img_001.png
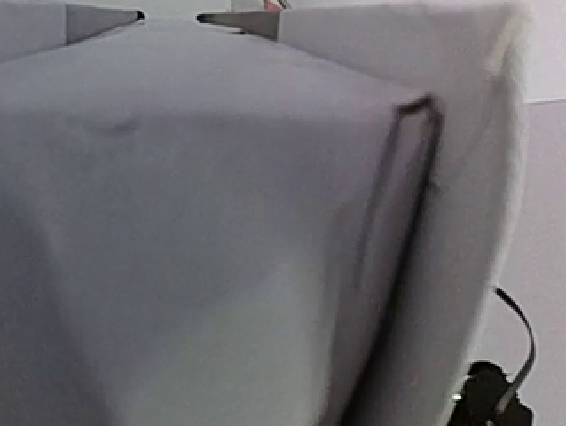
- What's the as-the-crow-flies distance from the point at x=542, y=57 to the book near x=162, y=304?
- 101.5 cm
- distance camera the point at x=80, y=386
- 5.3 cm
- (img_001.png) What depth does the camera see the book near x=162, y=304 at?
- 5.3 cm
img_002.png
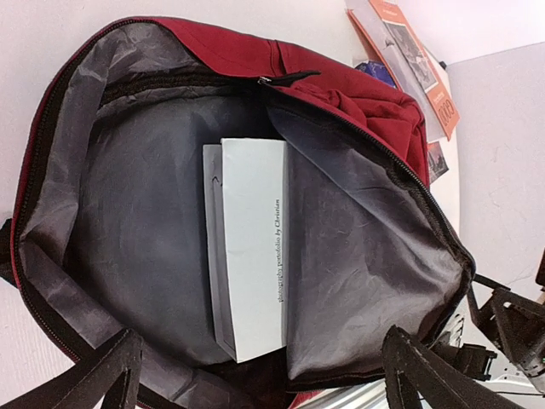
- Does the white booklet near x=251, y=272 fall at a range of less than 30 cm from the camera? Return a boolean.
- true
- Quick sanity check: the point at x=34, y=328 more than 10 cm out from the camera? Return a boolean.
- true
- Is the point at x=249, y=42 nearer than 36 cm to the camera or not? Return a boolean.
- true
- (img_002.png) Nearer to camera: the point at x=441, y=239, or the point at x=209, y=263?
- the point at x=441, y=239
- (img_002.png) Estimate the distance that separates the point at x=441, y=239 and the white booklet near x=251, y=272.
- 14.4 cm
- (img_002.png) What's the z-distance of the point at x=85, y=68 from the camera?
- 10.6 cm
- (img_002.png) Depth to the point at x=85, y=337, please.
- 11.7 cm
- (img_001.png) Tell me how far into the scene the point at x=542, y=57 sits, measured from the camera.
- 92.7 cm
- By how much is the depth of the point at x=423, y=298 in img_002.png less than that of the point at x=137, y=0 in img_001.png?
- 30.7 cm
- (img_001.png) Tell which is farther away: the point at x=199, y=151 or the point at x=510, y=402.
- the point at x=510, y=402
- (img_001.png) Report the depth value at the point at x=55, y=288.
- 5.2 cm
